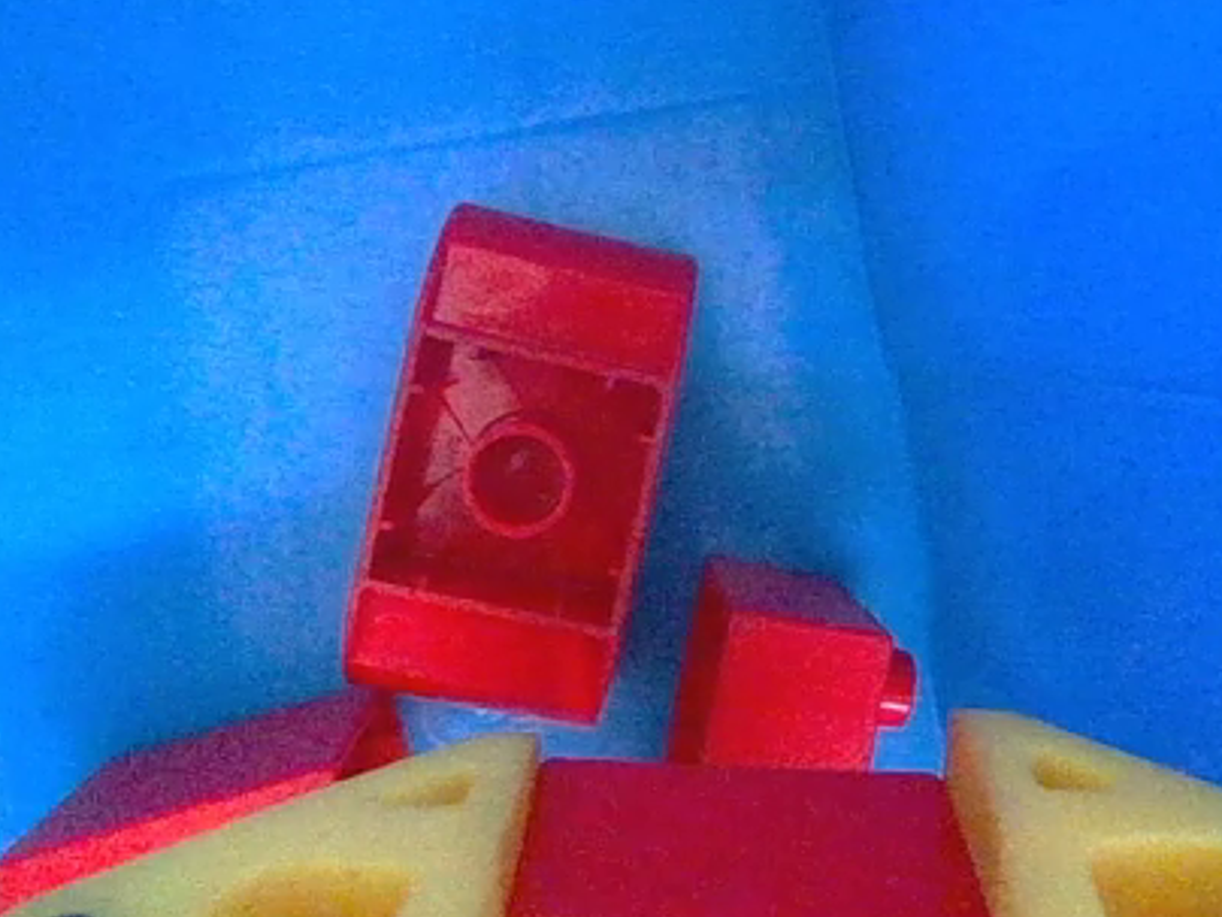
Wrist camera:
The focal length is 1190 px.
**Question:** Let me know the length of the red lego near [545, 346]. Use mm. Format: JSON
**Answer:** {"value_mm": 55}

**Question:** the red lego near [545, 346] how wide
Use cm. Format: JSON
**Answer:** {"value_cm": 3.0}

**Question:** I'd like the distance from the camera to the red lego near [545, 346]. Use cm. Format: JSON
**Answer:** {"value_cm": 13.5}

